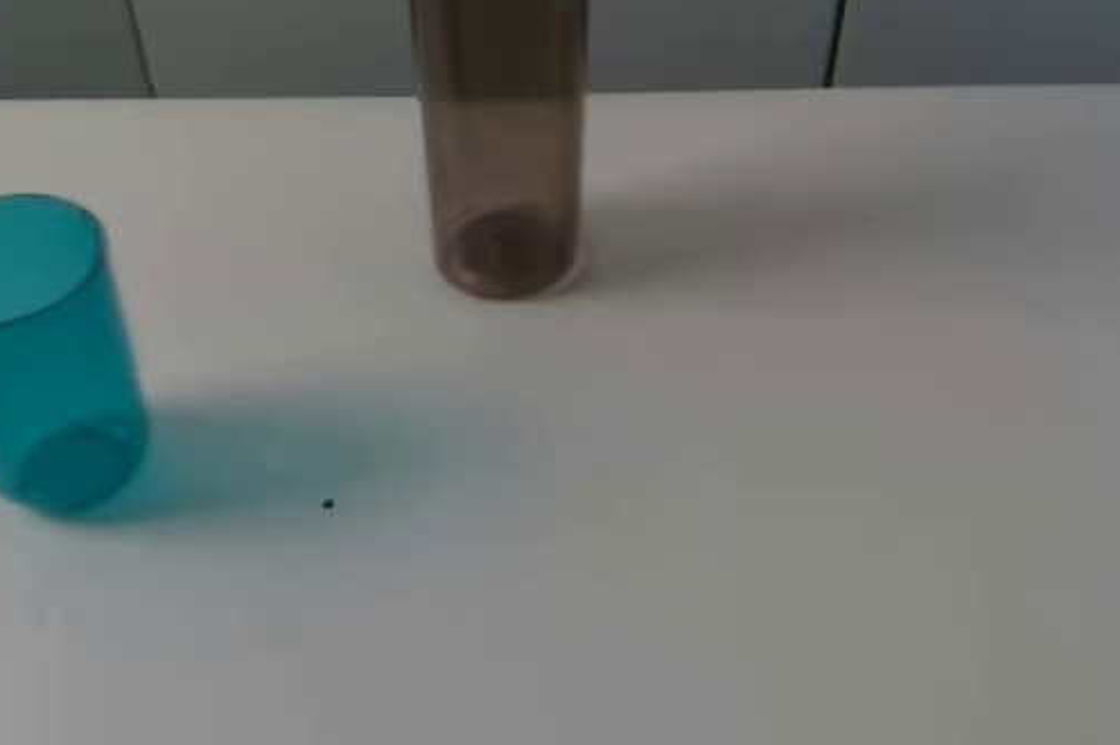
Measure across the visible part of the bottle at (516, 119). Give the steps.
Actual size ≈ 6.2 cm
Edges: (425, 119), (583, 119)
Size in pixels = 583 - 425 = 158 px
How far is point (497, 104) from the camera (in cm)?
51.9
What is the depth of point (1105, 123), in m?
0.651
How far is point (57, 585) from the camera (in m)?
0.489
